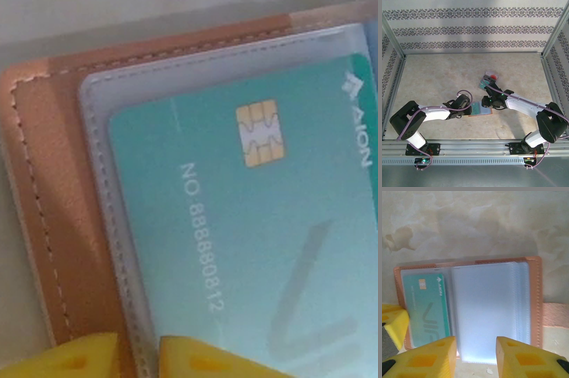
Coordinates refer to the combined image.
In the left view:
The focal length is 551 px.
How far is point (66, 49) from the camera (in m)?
0.097
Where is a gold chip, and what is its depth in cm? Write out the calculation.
Position in the image: (259, 130)
Edge pixels: (254, 103), (266, 162)
Apparent size = √((266 - 254)² + (162 - 103)²) = 60 px
True size ≈ 1.1 cm
Distance from the camera = focal length × true size / apparent size = 551 × 1.1 / 60 = 10.1 cm
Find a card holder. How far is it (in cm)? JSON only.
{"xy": [46, 242], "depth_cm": 9.2}
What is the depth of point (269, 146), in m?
0.101
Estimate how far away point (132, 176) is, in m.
0.092
